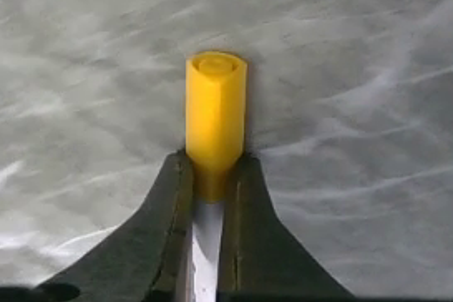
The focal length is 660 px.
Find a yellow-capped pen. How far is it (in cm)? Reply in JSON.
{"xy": [216, 75], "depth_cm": 13.2}
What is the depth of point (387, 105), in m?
0.141
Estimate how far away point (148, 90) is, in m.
0.143
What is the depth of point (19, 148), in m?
0.153
